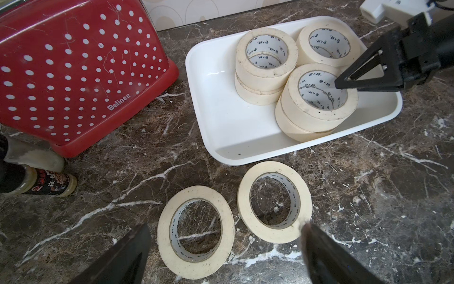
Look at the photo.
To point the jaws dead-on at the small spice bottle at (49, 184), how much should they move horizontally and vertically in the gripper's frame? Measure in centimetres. 28 centimeters to the left; 8 centimeters down
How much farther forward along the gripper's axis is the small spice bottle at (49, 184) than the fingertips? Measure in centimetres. approx. 13 centimeters
